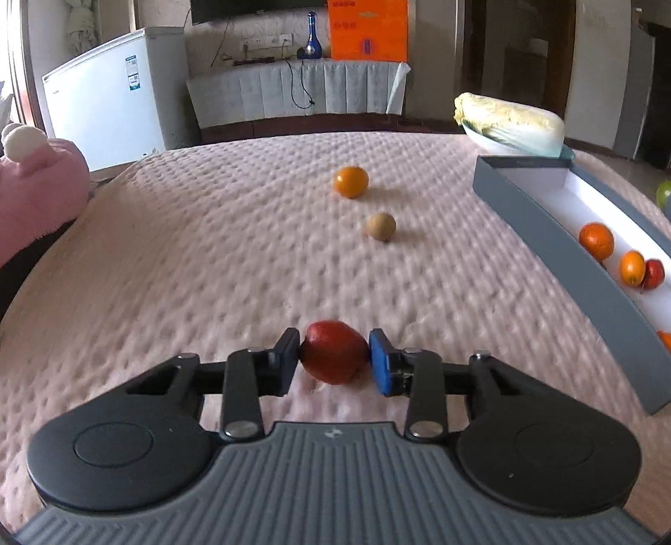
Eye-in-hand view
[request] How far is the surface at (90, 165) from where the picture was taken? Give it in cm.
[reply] Estimated at 140.9 cm.
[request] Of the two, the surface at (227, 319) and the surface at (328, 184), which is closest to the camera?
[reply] the surface at (227, 319)
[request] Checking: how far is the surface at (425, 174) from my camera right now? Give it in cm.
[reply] The camera is 36.1 cm from the surface at (425, 174).
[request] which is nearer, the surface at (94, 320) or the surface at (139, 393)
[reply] The surface at (139, 393) is nearer.
